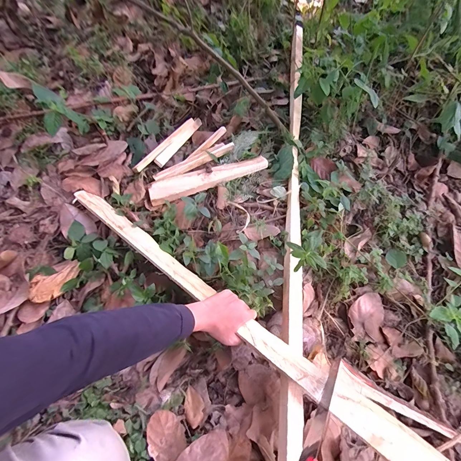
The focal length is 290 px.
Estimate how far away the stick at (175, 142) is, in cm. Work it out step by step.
Edge pixels: (198, 118), (157, 165)
Real size ≈ 19.9 cm
Apparent size = √((198 − 157)² + (165 − 118)²) = 62 px
Distance from the camera = focal length × real size / apparent size = 290 × 19.9 / 62 = 93.1 cm
